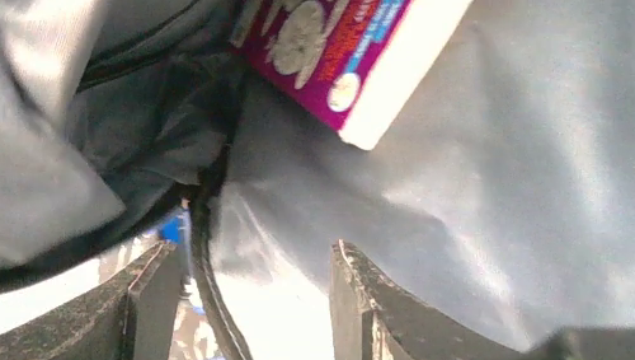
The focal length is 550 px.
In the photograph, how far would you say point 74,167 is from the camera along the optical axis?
17.7 cm

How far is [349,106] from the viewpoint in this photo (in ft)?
0.988

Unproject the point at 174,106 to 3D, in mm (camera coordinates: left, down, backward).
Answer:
(106, -54, -400)

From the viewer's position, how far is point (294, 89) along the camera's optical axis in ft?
1.144

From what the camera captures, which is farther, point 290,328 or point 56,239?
point 290,328

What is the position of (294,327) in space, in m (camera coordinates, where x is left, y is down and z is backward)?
(0.010, 0.063, -0.234)

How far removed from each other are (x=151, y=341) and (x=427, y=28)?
23.1 centimetres

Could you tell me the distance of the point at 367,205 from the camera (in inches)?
11.08

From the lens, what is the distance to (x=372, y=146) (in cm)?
30.6

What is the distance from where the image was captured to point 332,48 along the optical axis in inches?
12.89

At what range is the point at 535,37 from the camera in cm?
24.7

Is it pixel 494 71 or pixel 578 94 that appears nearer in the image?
pixel 578 94

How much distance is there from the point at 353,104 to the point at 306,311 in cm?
11.9

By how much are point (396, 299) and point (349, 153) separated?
21.5cm

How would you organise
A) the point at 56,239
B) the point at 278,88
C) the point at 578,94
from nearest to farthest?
the point at 56,239, the point at 578,94, the point at 278,88

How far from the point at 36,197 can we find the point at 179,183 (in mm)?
123

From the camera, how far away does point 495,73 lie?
26.1 centimetres

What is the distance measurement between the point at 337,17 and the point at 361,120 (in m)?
0.073

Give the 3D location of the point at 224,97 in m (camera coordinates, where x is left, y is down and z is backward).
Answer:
(0.071, -0.062, -0.412)

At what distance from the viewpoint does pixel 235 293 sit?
0.255 meters

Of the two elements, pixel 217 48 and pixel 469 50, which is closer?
pixel 469 50

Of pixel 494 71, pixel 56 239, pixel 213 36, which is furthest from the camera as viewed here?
pixel 213 36

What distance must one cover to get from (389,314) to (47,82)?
0.118m
